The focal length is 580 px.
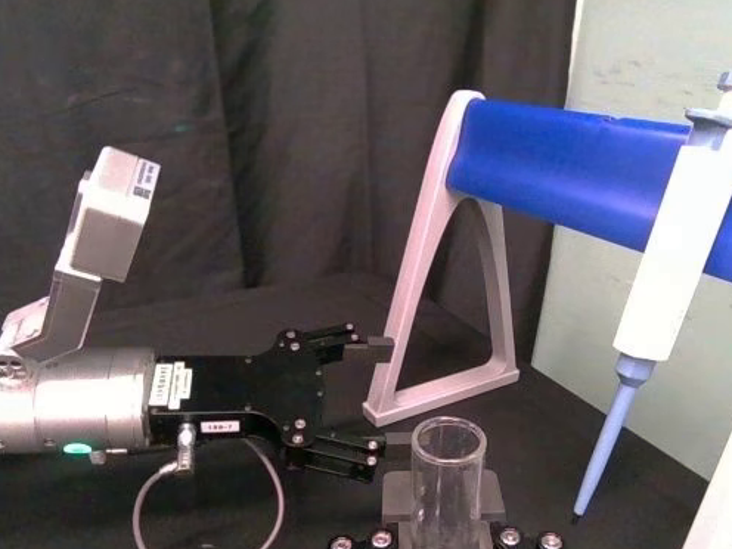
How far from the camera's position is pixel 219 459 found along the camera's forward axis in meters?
0.461

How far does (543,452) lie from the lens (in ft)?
1.564

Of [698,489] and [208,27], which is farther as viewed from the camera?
[208,27]

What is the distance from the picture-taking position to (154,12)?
2.086 ft

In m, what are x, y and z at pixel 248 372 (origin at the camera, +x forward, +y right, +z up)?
(0.352, -0.070, -0.059)

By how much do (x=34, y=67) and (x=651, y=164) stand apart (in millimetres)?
597

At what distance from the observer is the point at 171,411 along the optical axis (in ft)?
1.049

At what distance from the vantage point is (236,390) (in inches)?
13.36

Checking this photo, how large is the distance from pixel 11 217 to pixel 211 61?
0.923 ft

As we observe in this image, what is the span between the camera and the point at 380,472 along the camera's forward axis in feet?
1.448

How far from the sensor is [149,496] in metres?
0.421

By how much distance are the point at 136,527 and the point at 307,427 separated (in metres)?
0.105

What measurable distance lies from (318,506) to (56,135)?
49.1 centimetres

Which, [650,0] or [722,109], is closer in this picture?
[722,109]

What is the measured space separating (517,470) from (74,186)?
0.559 meters

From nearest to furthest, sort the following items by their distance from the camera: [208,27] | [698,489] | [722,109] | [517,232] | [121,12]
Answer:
[722,109] < [698,489] < [121,12] < [208,27] < [517,232]

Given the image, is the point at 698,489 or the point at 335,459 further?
the point at 698,489

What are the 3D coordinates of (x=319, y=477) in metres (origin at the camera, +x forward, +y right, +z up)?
(0.443, -0.035, -0.156)

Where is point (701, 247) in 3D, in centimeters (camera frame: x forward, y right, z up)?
(26.6, 15.9, 1.3)

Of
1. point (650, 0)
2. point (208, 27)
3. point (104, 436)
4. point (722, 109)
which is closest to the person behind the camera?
point (722, 109)

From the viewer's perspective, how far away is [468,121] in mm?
444

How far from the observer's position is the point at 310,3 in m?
0.714

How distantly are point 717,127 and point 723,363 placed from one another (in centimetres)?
58.8
